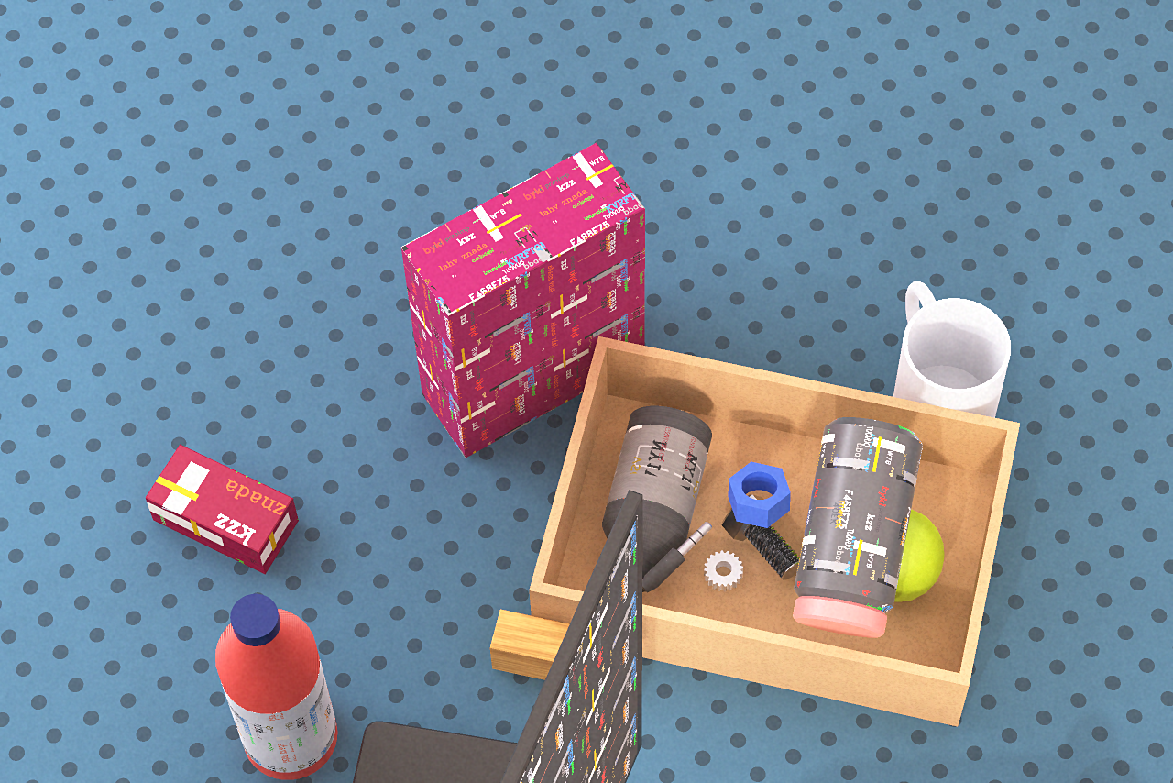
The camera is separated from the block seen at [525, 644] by 1.96 m.
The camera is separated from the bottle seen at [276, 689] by 1.82 m.
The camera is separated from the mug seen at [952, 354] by 2.07 m.
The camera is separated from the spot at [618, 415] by 2.08 m.
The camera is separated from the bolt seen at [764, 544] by 2.00 m.
